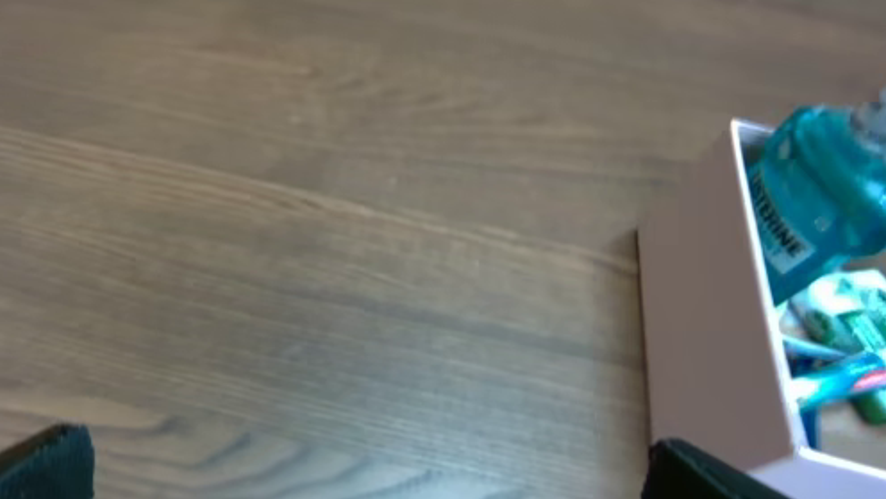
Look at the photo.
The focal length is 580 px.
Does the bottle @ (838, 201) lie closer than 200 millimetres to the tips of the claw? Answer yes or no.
No
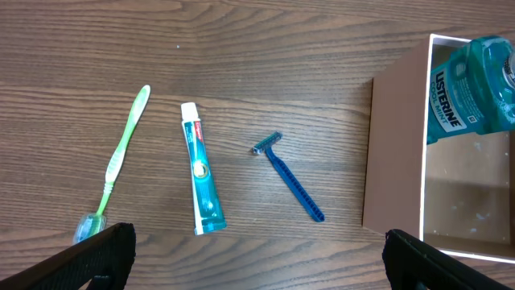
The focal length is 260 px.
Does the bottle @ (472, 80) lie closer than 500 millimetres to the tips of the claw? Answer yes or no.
Yes
